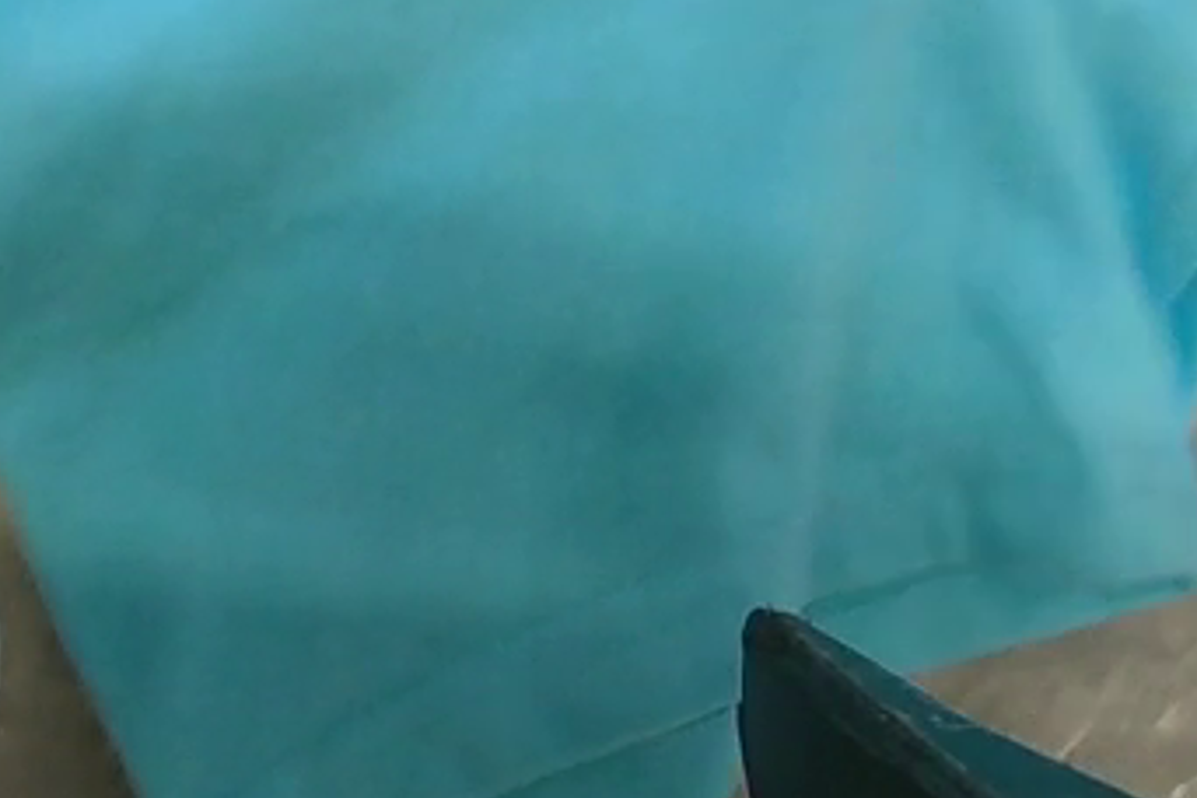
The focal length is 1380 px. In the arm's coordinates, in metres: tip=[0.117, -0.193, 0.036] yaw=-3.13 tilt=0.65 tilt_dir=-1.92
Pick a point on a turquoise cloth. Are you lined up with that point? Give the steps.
Turquoise cloth: pixel (572, 145)
Spot straight below the gripper: (314, 551)
Error right in the image ≈ 0.033 m
Error up in the image ≈ 0.051 m
Image right, in the arm's axes = (cos(yaw), sin(yaw)) = (cos(-3.13), sin(-3.13)) = (-1.000, -0.012)
Image up, in the arm's axes = (-sin(yaw), cos(yaw)) = (0.012, -1.000)
Move = error right × image right + error up × image up = 0.033 × (-1.000, -0.012) + 0.051 × (0.012, -1.000) = (-0.032, -0.051) m
Goal = tip + move = (0.117, -0.193) + (-0.032, -0.051) = (0.085, -0.244) m
Distance to move = √((-0.032)² + (-0.051)²) = 0.060 m
Lined up (within 0.02 m)? 0.060 ≥ 0.02, so no
